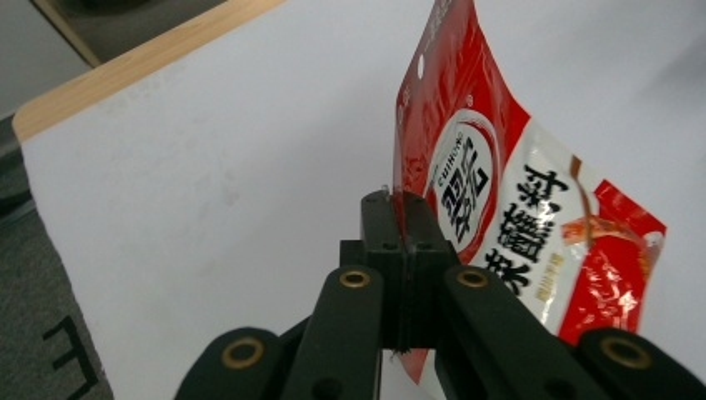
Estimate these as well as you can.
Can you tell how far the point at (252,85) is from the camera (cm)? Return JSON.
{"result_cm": 33}

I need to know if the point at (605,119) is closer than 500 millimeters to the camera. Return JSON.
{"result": true}

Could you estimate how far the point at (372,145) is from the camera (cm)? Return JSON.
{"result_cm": 29}

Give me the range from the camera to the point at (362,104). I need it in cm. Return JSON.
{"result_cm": 31}

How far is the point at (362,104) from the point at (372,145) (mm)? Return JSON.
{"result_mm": 46}

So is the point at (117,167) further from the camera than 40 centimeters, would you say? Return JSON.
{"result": false}

